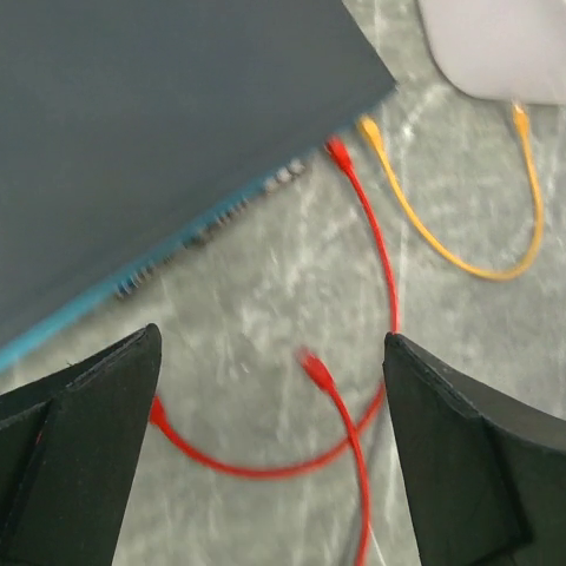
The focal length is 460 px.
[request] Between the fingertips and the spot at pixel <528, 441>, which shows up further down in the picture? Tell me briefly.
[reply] The spot at pixel <528, 441> is further down in the picture.
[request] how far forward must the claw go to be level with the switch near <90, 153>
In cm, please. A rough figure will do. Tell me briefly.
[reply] 15cm from the fingertips.
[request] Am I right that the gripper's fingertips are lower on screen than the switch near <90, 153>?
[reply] Yes.
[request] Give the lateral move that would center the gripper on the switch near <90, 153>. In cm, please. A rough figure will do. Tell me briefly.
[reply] Close to 11cm to the left.
